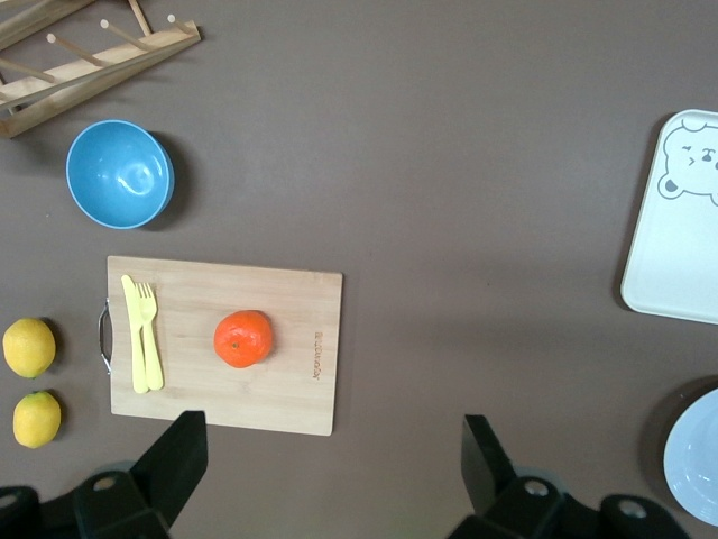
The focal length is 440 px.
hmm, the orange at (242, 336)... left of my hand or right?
left
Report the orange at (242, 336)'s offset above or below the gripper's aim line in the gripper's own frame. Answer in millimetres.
down: 51 millimetres
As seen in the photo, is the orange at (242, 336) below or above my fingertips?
above
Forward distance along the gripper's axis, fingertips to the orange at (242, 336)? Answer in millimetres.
386 millimetres
